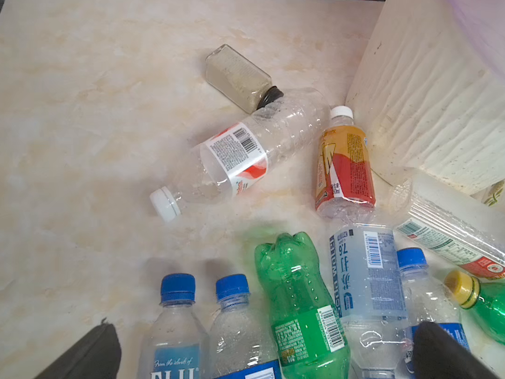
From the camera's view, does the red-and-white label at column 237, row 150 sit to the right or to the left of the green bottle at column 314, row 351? left
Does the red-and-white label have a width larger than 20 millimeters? yes
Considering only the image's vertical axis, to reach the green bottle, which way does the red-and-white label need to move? down
